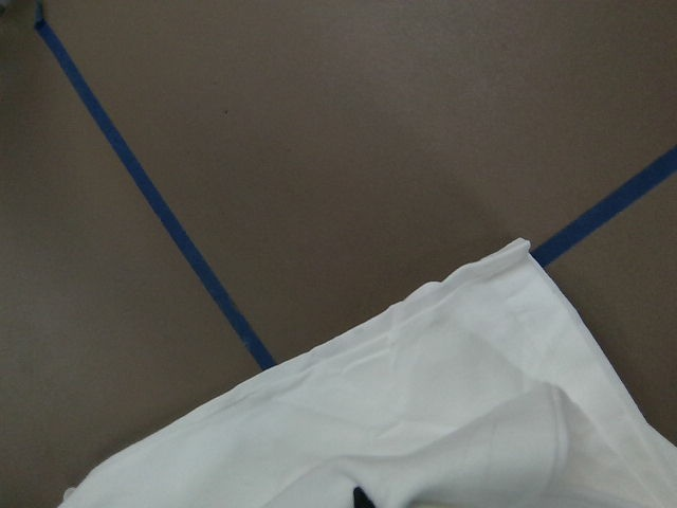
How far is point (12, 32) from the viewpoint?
365 mm

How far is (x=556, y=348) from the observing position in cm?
24.1

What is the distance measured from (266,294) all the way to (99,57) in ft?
0.681

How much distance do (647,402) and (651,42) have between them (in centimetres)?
17.5

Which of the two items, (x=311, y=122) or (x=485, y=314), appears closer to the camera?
(x=485, y=314)

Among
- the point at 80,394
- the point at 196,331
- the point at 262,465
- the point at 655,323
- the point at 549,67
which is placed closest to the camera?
the point at 655,323

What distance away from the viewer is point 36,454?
0.339 metres

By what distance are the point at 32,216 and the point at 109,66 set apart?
0.396ft

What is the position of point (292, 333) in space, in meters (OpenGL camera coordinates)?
(-0.028, -0.048, -0.287)

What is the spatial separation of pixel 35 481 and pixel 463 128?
36.6 cm

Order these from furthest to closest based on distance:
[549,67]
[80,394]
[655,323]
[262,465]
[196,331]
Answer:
[80,394] → [196,331] → [262,465] → [549,67] → [655,323]

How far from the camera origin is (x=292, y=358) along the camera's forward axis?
0.936 ft

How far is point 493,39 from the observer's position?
0.859 feet

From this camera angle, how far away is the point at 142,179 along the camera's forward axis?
32.4 centimetres

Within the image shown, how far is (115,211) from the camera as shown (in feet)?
1.080

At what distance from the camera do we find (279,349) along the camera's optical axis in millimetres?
289

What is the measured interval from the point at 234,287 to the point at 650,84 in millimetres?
248

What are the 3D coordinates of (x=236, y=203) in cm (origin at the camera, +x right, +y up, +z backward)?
(-6.4, 3.0, -30.3)

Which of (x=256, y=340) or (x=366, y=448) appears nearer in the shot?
(x=366, y=448)

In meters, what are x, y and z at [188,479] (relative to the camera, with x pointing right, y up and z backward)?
(-0.091, -0.138, -0.295)

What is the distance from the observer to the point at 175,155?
31.8 cm

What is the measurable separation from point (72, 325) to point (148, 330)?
0.062 m

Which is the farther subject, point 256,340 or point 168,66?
point 168,66
